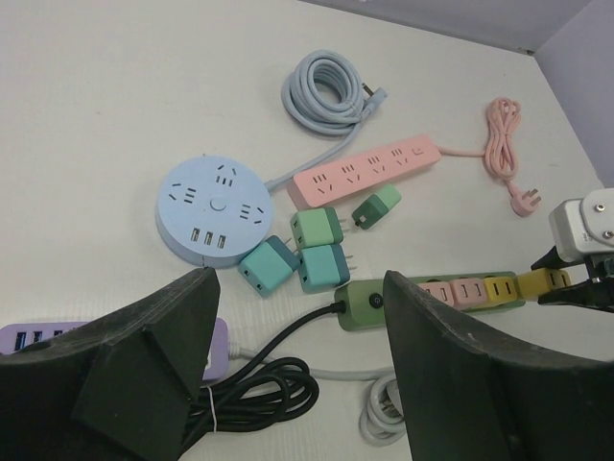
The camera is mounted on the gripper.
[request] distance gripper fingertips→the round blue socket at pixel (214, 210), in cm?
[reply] 22.2
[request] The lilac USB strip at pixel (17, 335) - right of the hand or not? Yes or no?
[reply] No.
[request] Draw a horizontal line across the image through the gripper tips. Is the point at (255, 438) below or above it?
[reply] Below.
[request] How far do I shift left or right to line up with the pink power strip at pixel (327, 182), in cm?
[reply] right 2.0
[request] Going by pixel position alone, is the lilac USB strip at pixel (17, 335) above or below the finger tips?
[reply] Below.
